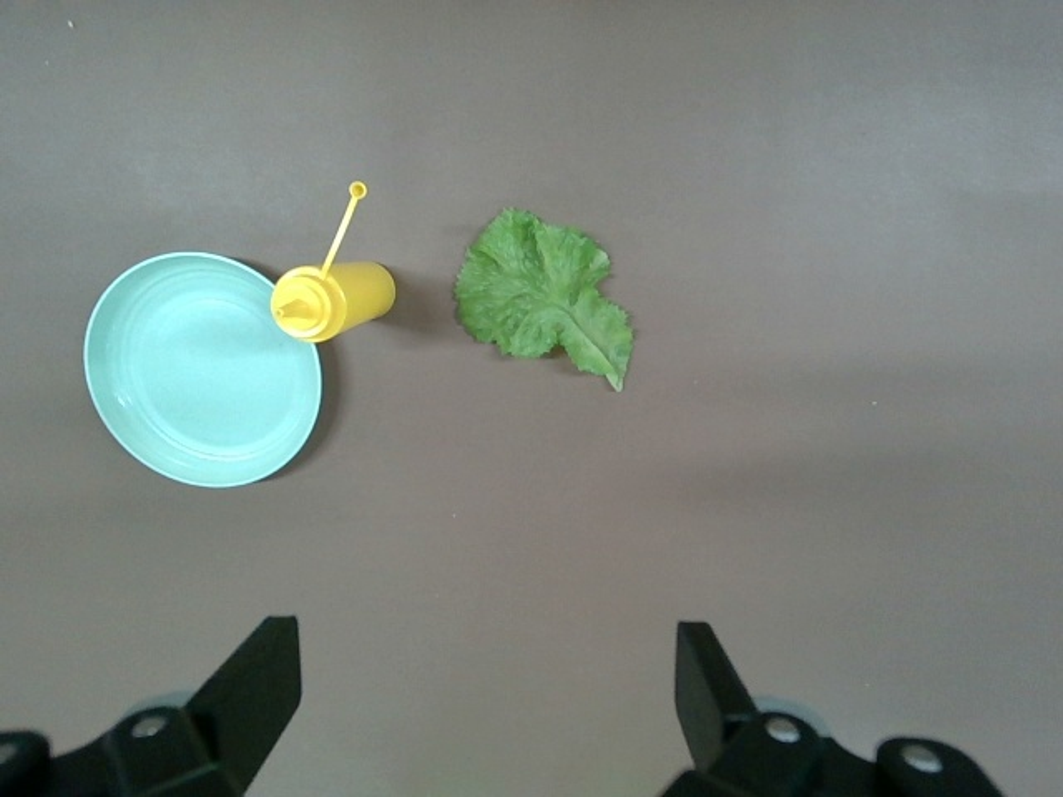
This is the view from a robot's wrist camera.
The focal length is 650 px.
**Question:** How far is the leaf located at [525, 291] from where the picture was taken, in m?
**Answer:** Roughly 0.527 meters.

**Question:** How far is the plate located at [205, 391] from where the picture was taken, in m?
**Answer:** Roughly 0.554 meters.

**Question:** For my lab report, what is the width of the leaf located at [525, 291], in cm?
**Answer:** Something like 14.2 centimeters.

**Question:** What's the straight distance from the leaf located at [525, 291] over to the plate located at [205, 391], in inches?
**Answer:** It's about 11.5 inches.

